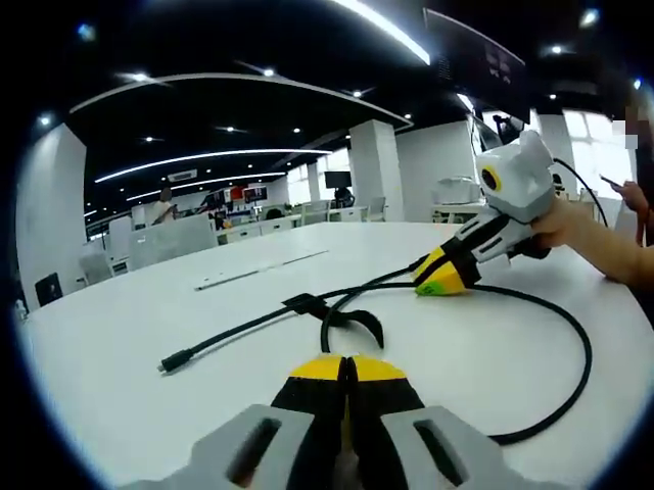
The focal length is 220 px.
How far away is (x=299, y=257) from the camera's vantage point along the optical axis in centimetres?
44.4

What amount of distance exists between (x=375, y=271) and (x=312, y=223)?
2530mm

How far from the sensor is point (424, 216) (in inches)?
190.20

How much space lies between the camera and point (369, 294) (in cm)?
23.8

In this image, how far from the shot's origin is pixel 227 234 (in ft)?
6.758

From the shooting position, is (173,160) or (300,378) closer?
(300,378)

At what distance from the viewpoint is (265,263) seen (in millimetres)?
429

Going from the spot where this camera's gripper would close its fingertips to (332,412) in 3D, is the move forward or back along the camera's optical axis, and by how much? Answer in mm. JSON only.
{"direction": "back", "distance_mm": 68}

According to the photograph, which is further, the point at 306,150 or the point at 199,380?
the point at 306,150

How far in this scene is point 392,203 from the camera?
4264mm

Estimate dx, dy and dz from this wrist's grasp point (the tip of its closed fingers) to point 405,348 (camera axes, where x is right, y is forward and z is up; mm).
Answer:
(47, 16, -20)

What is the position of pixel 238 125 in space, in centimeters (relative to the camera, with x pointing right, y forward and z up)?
(-210.9, 342.8, 254.5)

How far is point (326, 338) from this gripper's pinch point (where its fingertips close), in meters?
0.038

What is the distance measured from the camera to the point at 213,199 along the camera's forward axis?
4405 mm

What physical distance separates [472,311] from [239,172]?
6891mm

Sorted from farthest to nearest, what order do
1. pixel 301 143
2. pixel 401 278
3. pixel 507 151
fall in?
pixel 301 143 → pixel 401 278 → pixel 507 151

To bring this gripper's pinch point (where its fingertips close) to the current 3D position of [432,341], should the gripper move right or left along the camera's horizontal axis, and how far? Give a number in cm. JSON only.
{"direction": "right", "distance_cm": 6.9}

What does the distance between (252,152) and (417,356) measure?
19.029 feet

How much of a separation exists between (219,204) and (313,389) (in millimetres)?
5387

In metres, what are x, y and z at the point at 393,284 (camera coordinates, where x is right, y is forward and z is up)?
(0.057, 0.237, -0.037)

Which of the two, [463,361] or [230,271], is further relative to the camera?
[230,271]

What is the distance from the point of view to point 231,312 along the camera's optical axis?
8.79 inches

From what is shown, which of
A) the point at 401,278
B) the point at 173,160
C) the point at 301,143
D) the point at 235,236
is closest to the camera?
the point at 401,278

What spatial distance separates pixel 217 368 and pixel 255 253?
1.507 feet

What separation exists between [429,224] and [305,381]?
70.8cm

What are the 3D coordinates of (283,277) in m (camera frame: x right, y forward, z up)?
(-0.095, 0.334, -0.041)

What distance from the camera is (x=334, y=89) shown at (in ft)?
8.950
